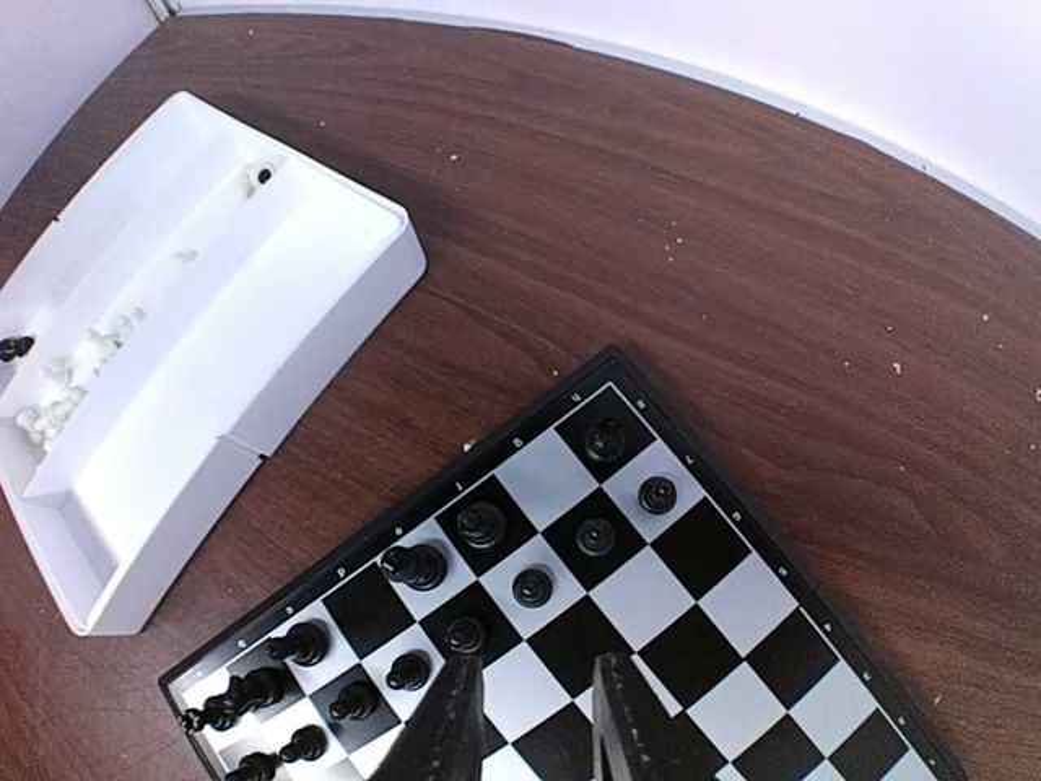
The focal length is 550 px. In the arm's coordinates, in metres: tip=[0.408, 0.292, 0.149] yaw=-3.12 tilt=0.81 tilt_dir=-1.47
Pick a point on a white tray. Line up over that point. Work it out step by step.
White tray: pixel (197, 293)
Going straight down, the gripper lands at: (561, 641)
Offset right in the picture ≈ -0.202 m
Offset up in the picture ≈ 0.173 m
Picture right, in the arm's axes = (cos(yaw), sin(yaw)) = (cos(-3.12), sin(-3.12)) = (-1.000, -0.022)
Picture up, in the arm's axes = (-sin(yaw), cos(yaw)) = (0.022, -1.000)
Move = offset right × picture right + offset up × picture up = -0.202 × (-1.000, -0.022) + 0.173 × (0.022, -1.000) = (0.206, -0.169) m
Goal = tip + move = (0.408, 0.292) + (0.206, -0.169) = (0.614, 0.123) m
Distance to move = √(0.206² + (-0.169)²) = 0.266 m
Lined up already (within 0.02 m)? 0.266 ≥ 0.02, so no
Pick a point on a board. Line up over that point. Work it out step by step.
Board: pixel (778, 695)
Going straight down, the gripper lands at: (561, 641)
Offset right in the picture ≈ 0.089 m
Offset up in the picture ≈ -0.031 m
Picture right, in the arm's axes = (cos(yaw), sin(yaw)) = (cos(-3.12), sin(-3.12)) = (-1.000, -0.022)
Picture up, in the arm's axes = (-sin(yaw), cos(yaw)) = (0.022, -1.000)
Move = offset right × picture right + offset up × picture up = 0.089 × (-1.000, -0.022) + (-0.031) × (0.022, -1.000) = (-0.090, 0.029) m
Goal = tip + move = (0.408, 0.292) + (-0.090, 0.029) = (0.318, 0.321) m
Distance to move = √((-0.090)² + 0.029²) = 0.095 m
Lined up already (within 0.02 m)? 0.095 ≥ 0.02, so no
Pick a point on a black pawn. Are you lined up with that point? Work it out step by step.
Black pawn: pixel (304, 643)
Going straight down, the gripper lands at: (561, 641)
Offset right in the picture ≈ -0.105 m
Offset up in the picture ≈ -0.006 m
Picture right, in the arm's axes = (cos(yaw), sin(yaw)) = (cos(-3.12), sin(-3.12)) = (-1.000, -0.022)
Picture up, in the arm's axes = (-sin(yaw), cos(yaw)) = (0.022, -1.000)
Move = offset right × picture right + offset up × picture up = -0.105 × (-1.000, -0.022) + (-0.006) × (0.022, -1.000) = (0.105, 0.008) m
Goal = tip + move = (0.408, 0.292) + (0.105, 0.008) = (0.513, 0.300) m
Distance to move = √(0.105² + 0.008²) = 0.105 m
Lined up (within 0.02 m)? 0.105 ≥ 0.02, so no
